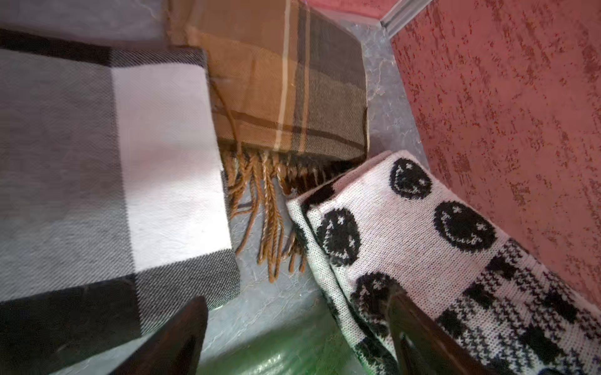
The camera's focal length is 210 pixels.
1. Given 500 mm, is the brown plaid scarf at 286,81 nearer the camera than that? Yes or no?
yes
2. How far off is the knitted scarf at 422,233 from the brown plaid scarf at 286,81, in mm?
My estimate is 237 mm.
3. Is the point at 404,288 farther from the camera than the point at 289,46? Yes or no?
no
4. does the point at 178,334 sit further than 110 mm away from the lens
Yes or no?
no
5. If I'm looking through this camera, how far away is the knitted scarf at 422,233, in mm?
It's about 244 mm away.
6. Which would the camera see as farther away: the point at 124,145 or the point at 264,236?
The point at 264,236 is the more distant one.
